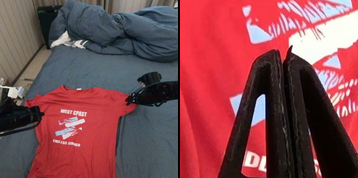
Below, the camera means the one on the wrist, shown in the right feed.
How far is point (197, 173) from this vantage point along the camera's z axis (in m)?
0.226

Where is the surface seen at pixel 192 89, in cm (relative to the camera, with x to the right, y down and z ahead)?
(-4.7, 0.0, 23.0)

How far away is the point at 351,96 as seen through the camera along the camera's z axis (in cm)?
29.3

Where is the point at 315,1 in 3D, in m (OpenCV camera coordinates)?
(0.033, -0.063, 0.272)

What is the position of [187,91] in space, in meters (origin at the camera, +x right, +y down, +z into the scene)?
(-0.049, 0.001, 0.229)

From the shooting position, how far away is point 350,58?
0.295 metres

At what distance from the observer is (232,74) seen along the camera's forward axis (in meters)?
0.242

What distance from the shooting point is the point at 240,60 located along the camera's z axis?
24.4cm

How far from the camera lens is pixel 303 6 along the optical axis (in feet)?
0.874

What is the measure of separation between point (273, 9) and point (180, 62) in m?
0.072

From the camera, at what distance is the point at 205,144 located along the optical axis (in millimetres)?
236

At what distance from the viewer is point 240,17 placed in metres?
0.240

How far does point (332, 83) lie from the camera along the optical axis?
0.286m

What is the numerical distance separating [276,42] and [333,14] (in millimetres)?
56

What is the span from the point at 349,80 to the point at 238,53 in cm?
9.7
